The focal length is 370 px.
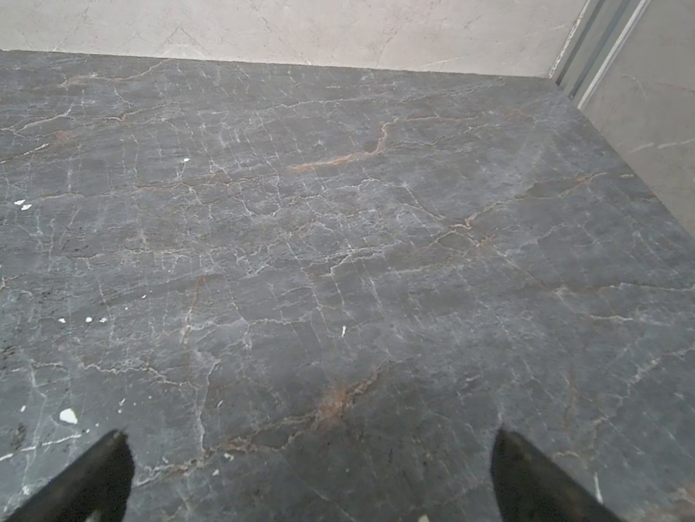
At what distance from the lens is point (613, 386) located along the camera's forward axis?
0.682 ft

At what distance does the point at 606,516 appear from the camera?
0.07 meters

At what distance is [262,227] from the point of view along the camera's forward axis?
0.787 ft

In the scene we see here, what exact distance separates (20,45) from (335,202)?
37.4cm

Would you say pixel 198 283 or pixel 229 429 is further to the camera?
pixel 198 283

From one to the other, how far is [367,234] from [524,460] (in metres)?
0.17

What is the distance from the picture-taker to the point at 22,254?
0.667ft

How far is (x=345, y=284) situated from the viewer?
222 millimetres

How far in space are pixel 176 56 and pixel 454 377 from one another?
38.0 centimetres

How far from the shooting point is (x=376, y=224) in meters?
0.26

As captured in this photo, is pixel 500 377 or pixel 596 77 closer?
pixel 500 377

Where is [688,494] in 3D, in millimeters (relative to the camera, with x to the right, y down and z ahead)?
(149, 95, 182)

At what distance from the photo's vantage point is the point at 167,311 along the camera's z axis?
19.6cm

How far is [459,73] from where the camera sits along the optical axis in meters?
0.41

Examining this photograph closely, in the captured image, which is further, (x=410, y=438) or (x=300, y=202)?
(x=300, y=202)

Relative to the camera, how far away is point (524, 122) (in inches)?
14.26

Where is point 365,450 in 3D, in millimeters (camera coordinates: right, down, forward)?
(7, 78, 171)

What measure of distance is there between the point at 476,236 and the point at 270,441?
0.586 ft

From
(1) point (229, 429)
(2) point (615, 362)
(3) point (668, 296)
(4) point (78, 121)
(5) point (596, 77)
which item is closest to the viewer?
(1) point (229, 429)

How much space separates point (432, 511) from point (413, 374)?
0.178ft

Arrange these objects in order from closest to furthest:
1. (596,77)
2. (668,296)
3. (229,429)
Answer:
(229,429), (668,296), (596,77)

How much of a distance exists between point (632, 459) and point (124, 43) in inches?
19.48

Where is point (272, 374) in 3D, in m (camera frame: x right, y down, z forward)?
(-0.038, 0.052, 0.185)
